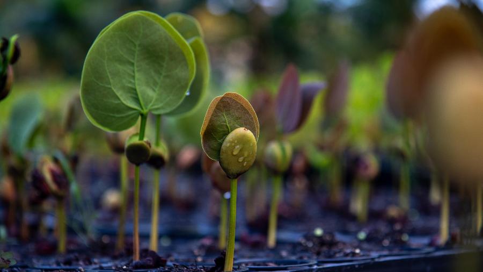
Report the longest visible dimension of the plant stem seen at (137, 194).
Around 77 millimetres.
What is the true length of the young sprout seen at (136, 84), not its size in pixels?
Around 125 millimetres.
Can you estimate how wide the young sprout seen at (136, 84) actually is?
Around 53 millimetres.
